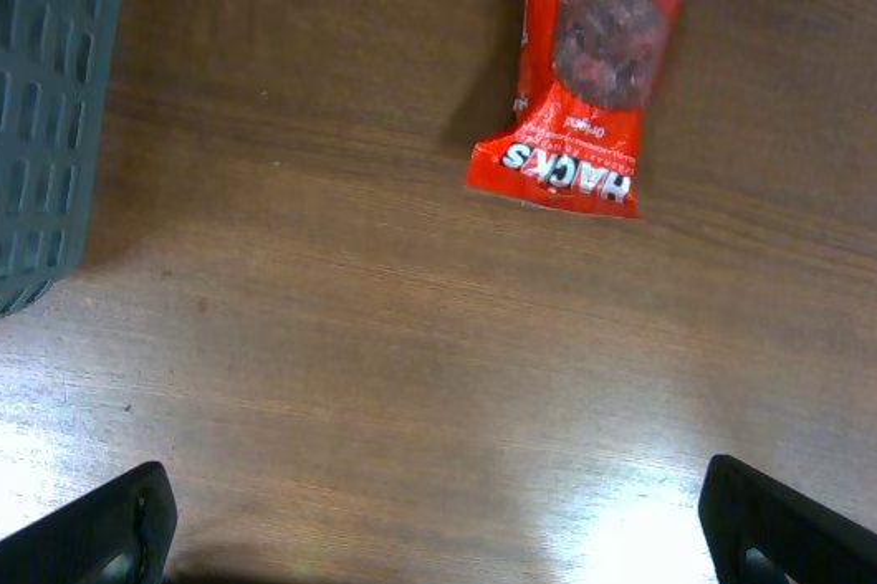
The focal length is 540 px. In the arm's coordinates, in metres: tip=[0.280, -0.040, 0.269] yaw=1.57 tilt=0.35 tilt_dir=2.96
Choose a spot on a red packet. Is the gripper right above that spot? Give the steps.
Red packet: pixel (556, 164)
Spot straight below the gripper: (414, 301)
Offset right in the picture ~ 0.090 m
Offset up in the picture ~ 0.092 m
Picture right, in the arm's axes = (cos(yaw), sin(yaw)) = (cos(1.57), sin(1.57)) = (0.001, 1.000)
Picture up, in the arm's axes = (-sin(yaw), cos(yaw)) = (-1.000, 0.001)
Move = offset right * picture right + offset up * picture up = 0.090 * (0.001, 1.000) + 0.092 * (-1.000, 0.001) = (-0.092, 0.090) m
New position = tip + move = (0.280, -0.040) + (-0.092, 0.090) = (0.188, 0.050) m
Length of the move = sqrt((-0.092)**2 + 0.090**2) = 0.129 m
Lined up (within 0.02 m)? 0.129 >= 0.02, so no
